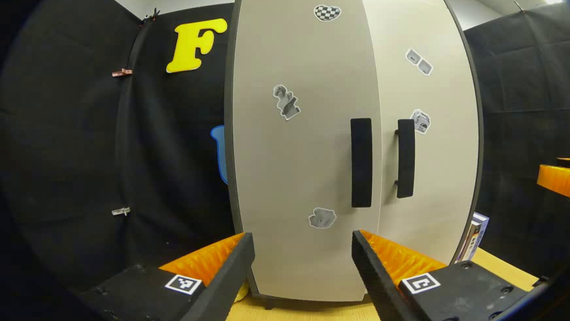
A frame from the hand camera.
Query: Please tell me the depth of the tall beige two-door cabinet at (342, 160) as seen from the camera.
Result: Its depth is about 12.7 inches.
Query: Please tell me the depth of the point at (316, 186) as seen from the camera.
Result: Its depth is about 13.4 inches.
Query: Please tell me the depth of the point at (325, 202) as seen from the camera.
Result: Its depth is about 13.4 inches.
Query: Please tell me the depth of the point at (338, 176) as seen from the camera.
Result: Its depth is about 12.9 inches.
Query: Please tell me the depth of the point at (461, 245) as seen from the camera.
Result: Its depth is about 12.9 inches.
